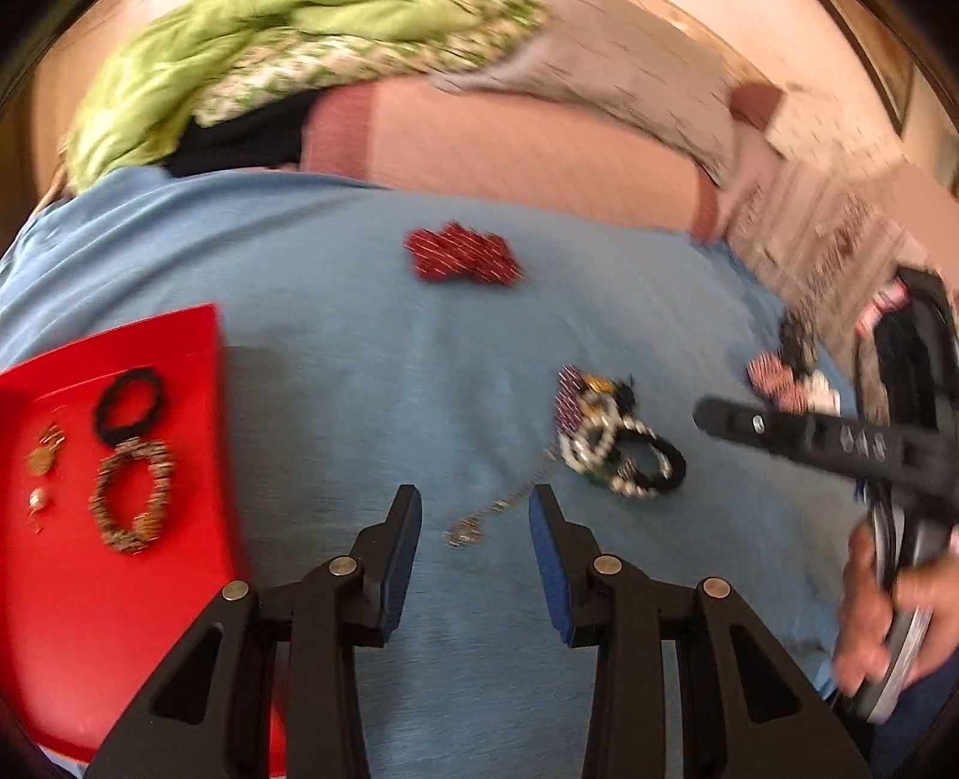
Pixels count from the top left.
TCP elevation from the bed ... 4.6 cm
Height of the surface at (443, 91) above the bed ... 14.6 cm
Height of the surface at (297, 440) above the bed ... 0.0 cm
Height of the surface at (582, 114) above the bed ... 16.6 cm
